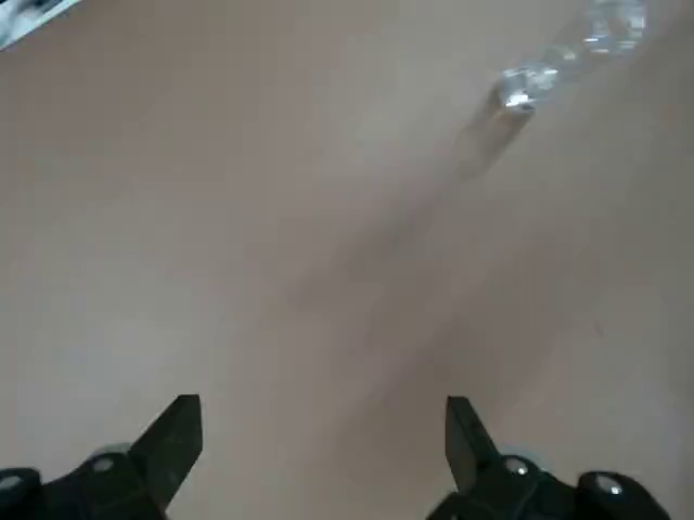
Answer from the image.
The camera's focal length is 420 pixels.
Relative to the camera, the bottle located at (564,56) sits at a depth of 0.55 m.
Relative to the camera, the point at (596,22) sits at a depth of 0.56 m.
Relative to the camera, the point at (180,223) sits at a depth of 0.45 m.
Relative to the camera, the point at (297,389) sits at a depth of 0.48 m.
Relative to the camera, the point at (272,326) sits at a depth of 0.47 m.
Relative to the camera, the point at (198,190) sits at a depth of 0.46 m.
